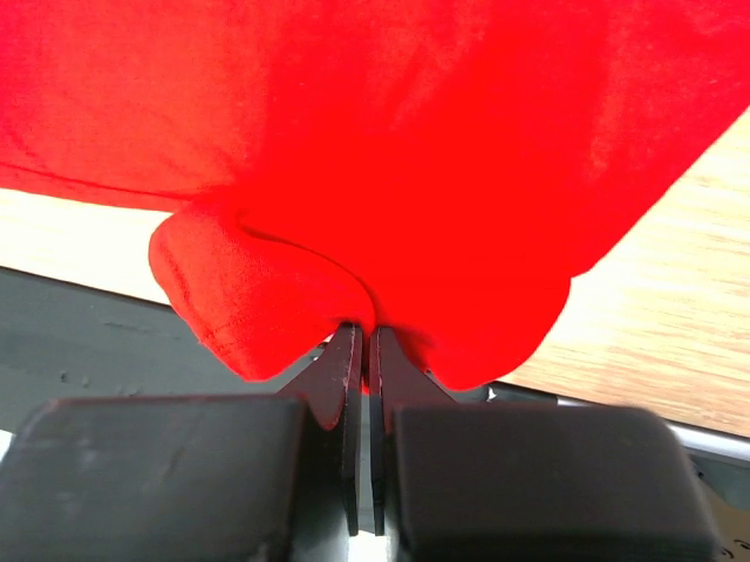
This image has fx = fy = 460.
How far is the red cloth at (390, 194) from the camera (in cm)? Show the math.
Real size ≈ 34.4 cm
Edge pixels: (52, 194), (661, 194)
Size in the image = 661 - 52 = 609 px
Depth = focal length × real size / size in the image = 460 × 34.4 / 609 = 26.0 cm
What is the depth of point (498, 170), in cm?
23.7
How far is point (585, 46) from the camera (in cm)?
22.2
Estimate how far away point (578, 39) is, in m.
0.222
